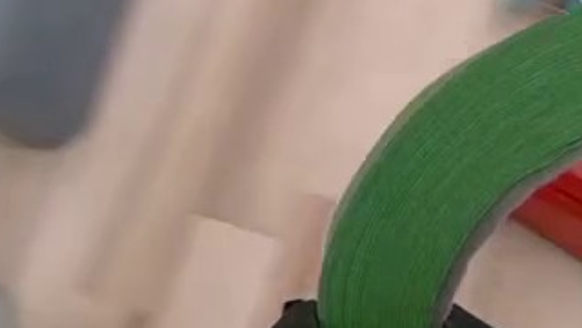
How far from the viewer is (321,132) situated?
0.289 m

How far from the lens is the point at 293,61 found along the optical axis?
30.0 cm

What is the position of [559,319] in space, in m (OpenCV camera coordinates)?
(0.123, 0.071, 0.256)

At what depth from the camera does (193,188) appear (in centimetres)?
28.5

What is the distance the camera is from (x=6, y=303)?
0.274 metres

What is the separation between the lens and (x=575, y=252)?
10.00 inches

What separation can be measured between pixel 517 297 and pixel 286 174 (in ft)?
0.402

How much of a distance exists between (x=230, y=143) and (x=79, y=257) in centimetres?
8.9

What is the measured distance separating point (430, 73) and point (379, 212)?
0.702 feet

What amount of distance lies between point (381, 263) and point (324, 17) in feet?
0.754

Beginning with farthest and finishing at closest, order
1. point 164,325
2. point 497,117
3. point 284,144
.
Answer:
point 284,144 → point 164,325 → point 497,117

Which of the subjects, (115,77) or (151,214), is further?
(115,77)

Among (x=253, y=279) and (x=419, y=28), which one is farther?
(x=419, y=28)

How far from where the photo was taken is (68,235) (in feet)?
0.925

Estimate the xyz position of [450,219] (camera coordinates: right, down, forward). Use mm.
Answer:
(25, 9, 92)

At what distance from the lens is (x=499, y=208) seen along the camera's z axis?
0.301ft

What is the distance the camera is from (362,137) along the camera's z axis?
0.940ft

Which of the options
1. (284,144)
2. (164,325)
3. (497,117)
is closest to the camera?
(497,117)

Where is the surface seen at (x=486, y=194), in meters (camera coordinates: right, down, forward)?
(0.031, 0.005, 0.091)

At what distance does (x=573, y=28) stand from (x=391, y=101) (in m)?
0.203

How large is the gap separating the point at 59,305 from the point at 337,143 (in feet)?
0.494

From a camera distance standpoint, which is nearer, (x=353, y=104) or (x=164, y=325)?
(x=164, y=325)

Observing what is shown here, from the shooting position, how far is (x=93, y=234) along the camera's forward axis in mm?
281
